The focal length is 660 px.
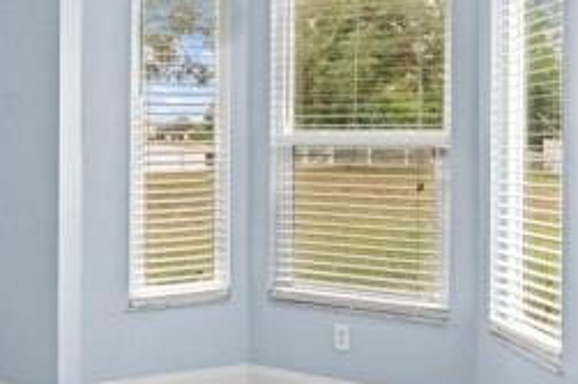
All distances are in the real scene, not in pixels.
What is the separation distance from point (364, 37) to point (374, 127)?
16.7 inches

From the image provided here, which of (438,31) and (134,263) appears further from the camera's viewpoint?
(134,263)

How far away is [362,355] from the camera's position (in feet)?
10.2

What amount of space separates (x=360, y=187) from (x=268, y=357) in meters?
0.97

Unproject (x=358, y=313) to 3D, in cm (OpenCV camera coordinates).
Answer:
(33, 55, 309)

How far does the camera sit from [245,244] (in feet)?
11.1

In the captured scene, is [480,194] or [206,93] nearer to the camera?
[480,194]

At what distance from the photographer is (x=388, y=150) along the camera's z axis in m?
3.00

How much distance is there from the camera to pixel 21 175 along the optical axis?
320cm

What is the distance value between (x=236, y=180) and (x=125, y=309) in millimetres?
779

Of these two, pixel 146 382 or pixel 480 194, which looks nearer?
pixel 480 194

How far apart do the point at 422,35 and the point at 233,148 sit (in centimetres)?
109

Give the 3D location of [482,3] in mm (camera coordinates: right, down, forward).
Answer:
(819, -798, 2647)

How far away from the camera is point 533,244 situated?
2.46 meters

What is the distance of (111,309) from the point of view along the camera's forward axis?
328 centimetres

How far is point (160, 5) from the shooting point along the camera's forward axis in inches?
128

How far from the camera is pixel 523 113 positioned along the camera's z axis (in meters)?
2.50

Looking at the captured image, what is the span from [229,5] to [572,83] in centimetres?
179

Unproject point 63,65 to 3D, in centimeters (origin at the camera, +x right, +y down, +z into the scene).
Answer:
(-98, -57, 305)

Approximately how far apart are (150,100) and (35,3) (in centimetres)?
65

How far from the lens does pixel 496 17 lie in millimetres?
2575
